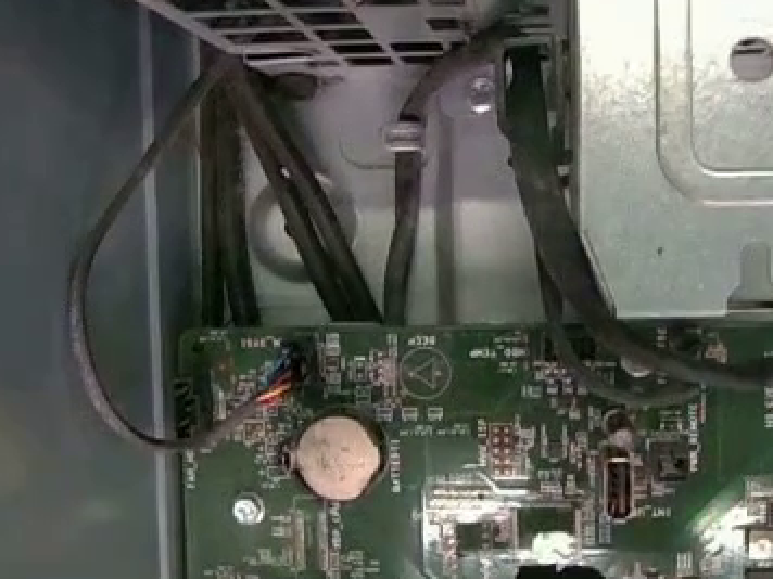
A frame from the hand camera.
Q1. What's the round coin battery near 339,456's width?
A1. ~2.0 cm

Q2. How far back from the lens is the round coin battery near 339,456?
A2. ~20.0 cm

